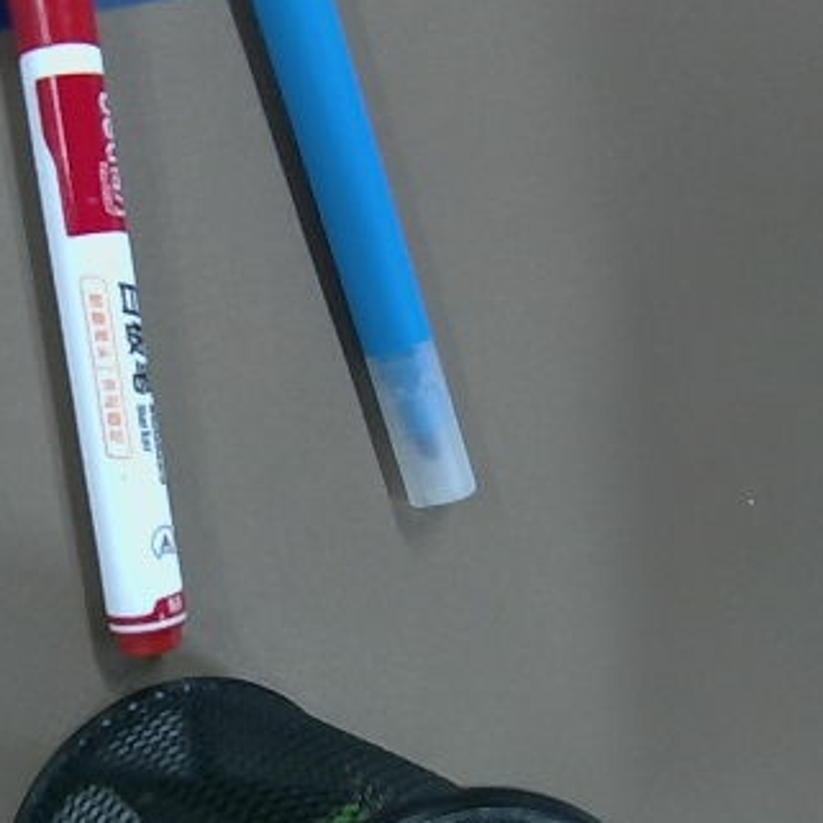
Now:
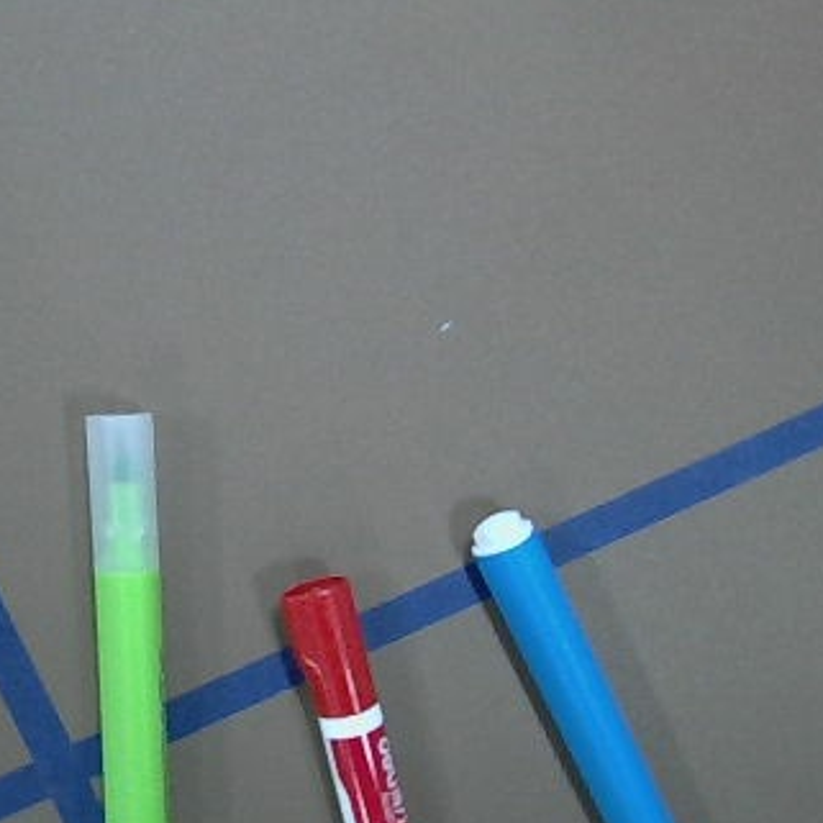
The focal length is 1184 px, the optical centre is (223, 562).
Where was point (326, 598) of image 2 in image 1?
out of view
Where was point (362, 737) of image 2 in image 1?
[78, 77]
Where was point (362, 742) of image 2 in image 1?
[77, 85]
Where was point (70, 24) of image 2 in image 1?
out of view
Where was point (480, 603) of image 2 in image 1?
out of view
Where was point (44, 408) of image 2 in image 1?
out of view
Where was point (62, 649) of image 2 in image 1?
out of view
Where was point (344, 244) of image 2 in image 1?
out of view
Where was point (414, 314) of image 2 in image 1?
out of view
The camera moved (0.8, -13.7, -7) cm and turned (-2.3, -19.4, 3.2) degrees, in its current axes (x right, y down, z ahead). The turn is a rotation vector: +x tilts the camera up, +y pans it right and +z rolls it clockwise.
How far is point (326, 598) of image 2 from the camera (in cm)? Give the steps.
In image 1: out of view, so can't triangulate
Depth by eye ≈ 27.1 cm
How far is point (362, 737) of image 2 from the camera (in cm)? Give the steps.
In image 1: (78, 77)
Lens distortion: small
Without the rotation = (78, 77) rotated by (2.3, 19.4, -3.2) degrees = (455, 11)
Parallax in y = 11 − 737 = -726 px
Pixels from centre = 11 − 562 = -551 px
Depth = (focal length × move down − pixels from centre × move ahead) ÷ parallax = (1184 × (-13.7) − (-551) × (-7)) ÷ (-726) = (-16220.8 − 3857) ÷ (-726) = -20077.8 ÷ (-726) = 27.7 cm
